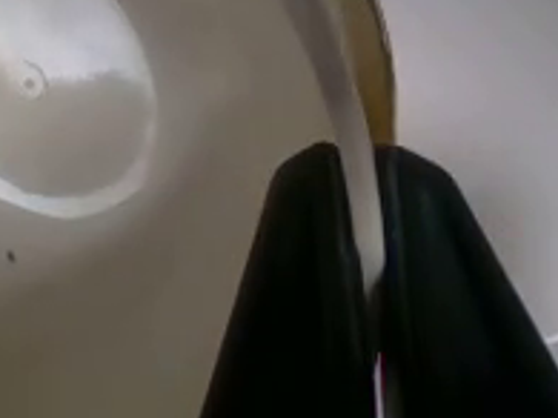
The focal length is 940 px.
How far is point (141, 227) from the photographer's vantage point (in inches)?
6.83

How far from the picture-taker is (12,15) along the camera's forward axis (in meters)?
0.172

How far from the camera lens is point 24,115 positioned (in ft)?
0.583

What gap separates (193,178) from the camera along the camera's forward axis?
167mm

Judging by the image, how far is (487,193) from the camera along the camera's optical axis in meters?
0.200

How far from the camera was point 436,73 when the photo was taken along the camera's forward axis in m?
0.208

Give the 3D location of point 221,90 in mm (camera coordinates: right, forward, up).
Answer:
(-10, 160, 20)

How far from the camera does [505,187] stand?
0.653 ft

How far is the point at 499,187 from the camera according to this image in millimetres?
199

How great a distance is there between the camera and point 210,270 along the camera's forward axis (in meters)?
0.162

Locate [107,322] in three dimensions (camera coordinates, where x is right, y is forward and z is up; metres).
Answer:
(-0.031, 0.172, -0.021)
